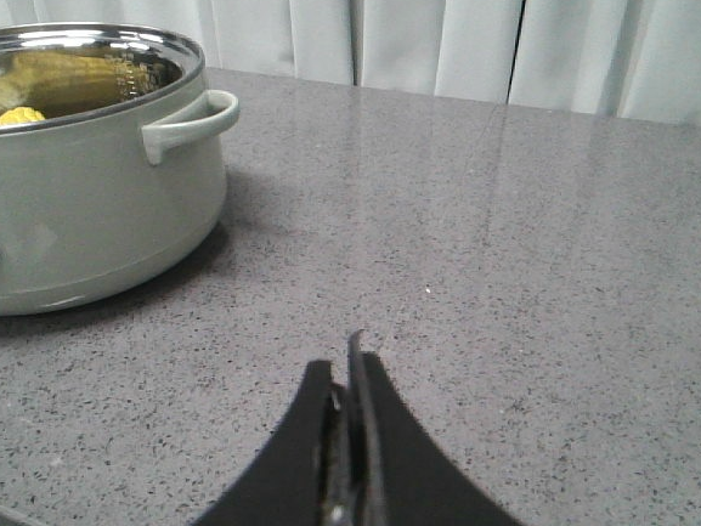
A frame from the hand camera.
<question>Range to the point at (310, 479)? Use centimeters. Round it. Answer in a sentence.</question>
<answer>The z-distance from the camera to the point at (310, 479) is 7 cm.</answer>
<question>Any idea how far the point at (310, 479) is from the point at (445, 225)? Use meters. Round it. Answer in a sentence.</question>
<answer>The distance from the point at (310, 479) to the point at (445, 225) is 0.44 m.</answer>
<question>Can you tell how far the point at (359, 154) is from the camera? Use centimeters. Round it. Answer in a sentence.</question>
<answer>Along the camera's viewing axis, the point at (359, 154) is 62 cm out.</answer>
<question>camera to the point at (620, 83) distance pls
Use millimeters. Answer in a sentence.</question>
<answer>In this image, the depth of the point at (620, 83) is roughly 706 mm.</answer>
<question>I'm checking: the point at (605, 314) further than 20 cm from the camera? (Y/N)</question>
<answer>Y</answer>
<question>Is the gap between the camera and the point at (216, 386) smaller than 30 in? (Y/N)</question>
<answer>Y</answer>
